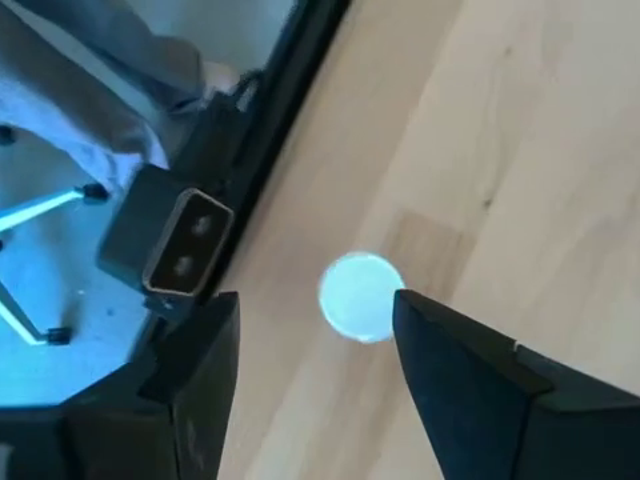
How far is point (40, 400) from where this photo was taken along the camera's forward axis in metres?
1.04

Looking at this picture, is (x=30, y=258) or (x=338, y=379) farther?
(x=30, y=258)

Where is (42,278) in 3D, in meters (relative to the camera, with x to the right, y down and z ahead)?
(-0.746, 0.102, 1.090)

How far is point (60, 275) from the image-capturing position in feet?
3.56

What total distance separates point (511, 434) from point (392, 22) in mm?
198

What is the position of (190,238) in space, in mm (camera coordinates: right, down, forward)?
(-52, -1, 169)

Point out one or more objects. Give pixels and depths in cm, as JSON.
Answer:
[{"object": "pale green bottle", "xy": [362, 296], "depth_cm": 13.7}]

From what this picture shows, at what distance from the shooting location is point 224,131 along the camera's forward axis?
18.2cm

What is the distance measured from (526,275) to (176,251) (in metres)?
0.14

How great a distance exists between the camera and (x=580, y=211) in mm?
188

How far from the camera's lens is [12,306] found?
39.98 inches

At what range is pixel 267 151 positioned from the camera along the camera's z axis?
208 mm

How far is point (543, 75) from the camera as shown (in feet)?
0.65

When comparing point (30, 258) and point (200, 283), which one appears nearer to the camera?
point (200, 283)

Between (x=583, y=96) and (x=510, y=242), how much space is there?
70 millimetres

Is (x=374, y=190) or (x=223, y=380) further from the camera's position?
(x=374, y=190)

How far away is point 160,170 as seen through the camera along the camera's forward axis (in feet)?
0.53

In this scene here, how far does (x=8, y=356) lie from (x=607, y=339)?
131.7cm
